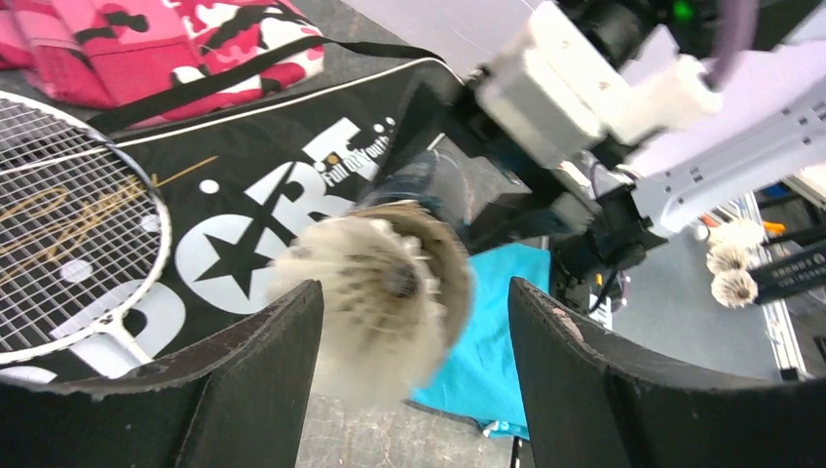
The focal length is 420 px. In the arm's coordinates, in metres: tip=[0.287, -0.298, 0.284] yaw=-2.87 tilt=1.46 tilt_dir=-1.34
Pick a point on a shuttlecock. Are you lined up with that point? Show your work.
Shuttlecock: at (376, 292)
Spot straight below the gripper: (384, 319)
Gap right in the image ≈ -0.005 m
Gap up in the image ≈ 0.012 m
Image right, in the arm's axes = (cos(yaw), sin(yaw)) = (cos(-2.87), sin(-2.87)) = (-0.963, -0.268)
Image up, in the arm's axes = (-sin(yaw), cos(yaw)) = (0.268, -0.963)
Move = gap right · image right + gap up · image up = -0.005 · (-0.963, -0.268) + 0.012 · (0.268, -0.963) = (0.008, -0.010) m
Goal = tip + move = (0.287, -0.298) + (0.008, -0.010) = (0.295, -0.308) m
Length of the move = √(0.008² + (-0.010)²) = 0.013 m
Lined up (within 0.02 m)? 0.013 < 0.02, so yes
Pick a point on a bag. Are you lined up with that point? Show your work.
Bag: at (263, 195)
Spot straight below the gripper: (384, 319)
Gap right in the image ≈ -0.067 m
Gap up in the image ≈ 0.203 m
Image right, in the arm's axes = (cos(yaw), sin(yaw)) = (cos(-2.87), sin(-2.87)) = (-0.963, -0.268)
Image up, in the arm's axes = (-sin(yaw), cos(yaw)) = (0.268, -0.963)
Move = gap right · image right + gap up · image up = -0.067 · (-0.963, -0.268) + 0.203 · (0.268, -0.963) = (0.119, -0.178) m
Goal = tip + move = (0.287, -0.298) + (0.119, -0.178) = (0.406, -0.476) m
Length of the move = √(0.119² + (-0.178)²) = 0.214 m
Lined up (within 0.02 m)? 0.214 ≥ 0.02, so no
